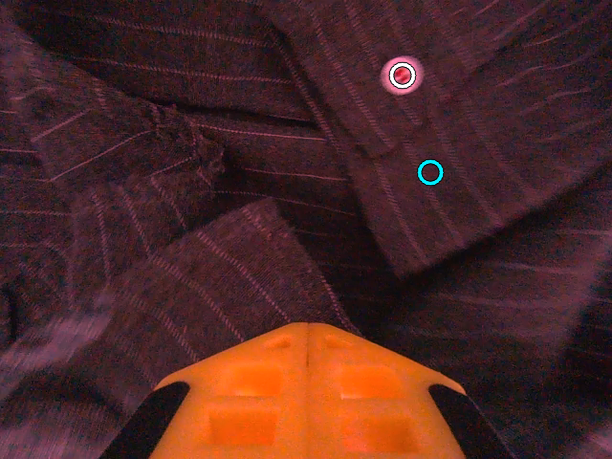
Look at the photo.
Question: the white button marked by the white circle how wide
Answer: about 0.013 m

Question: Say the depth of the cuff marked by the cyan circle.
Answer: about 0.113 m

